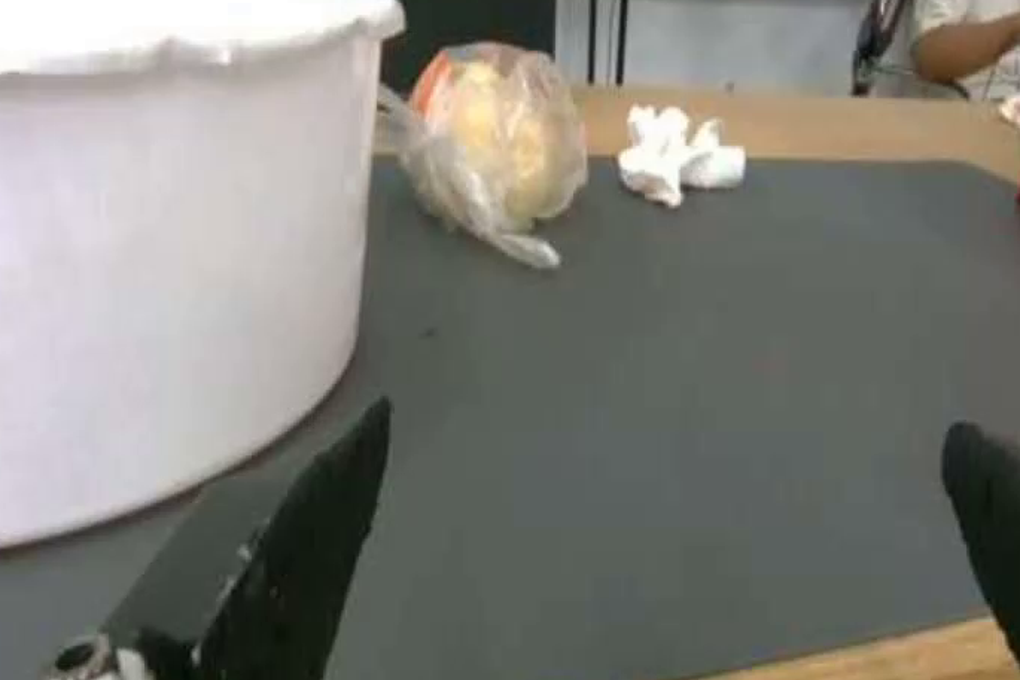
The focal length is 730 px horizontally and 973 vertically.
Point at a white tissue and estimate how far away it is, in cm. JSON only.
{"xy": [661, 162], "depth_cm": 43.2}
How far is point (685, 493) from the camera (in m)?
0.22
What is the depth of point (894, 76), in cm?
211.7
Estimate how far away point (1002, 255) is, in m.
0.42
